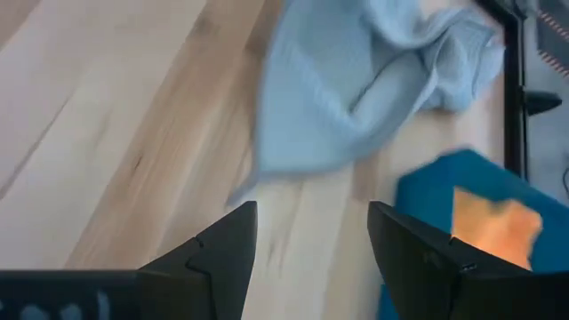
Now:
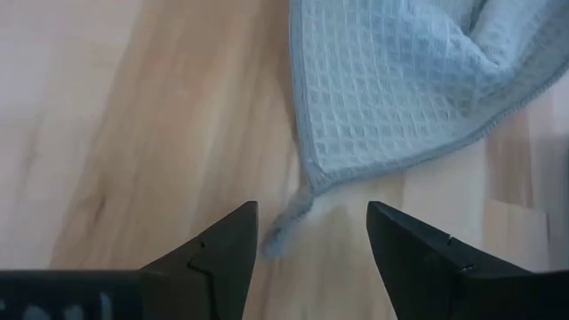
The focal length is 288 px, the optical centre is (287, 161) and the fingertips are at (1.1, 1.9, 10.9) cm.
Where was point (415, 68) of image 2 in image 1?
[320, 123]
